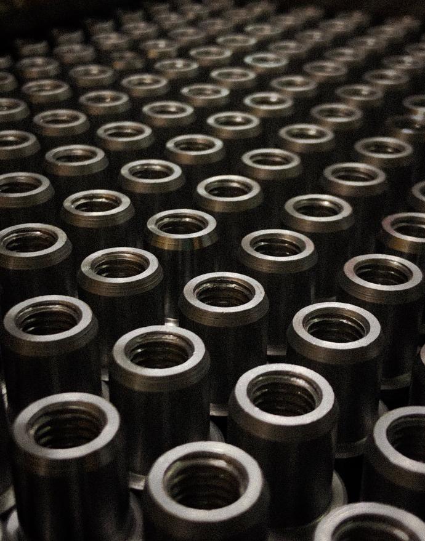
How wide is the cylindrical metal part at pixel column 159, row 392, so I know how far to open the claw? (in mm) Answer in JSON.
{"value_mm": 23}
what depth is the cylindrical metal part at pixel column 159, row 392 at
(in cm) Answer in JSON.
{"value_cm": 24.5}
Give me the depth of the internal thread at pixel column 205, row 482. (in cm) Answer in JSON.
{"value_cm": 22.3}
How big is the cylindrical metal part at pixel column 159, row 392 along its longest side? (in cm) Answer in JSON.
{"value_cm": 3.9}
